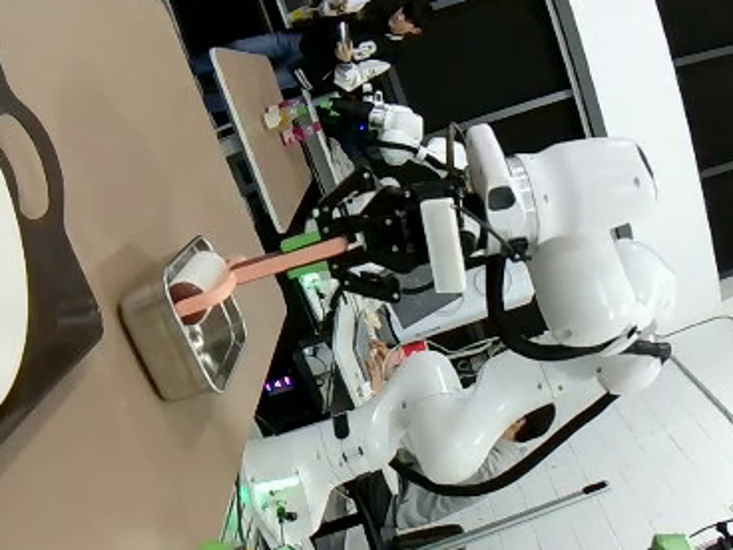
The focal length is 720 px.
The spot at (722,82): less than 910 centimeters from camera? -> yep
What's the camera depth reading for the spot at (612,2)? -> 461 centimeters
What's the distance from my viewpoint to the spot at (676,455)? -> 371 centimeters
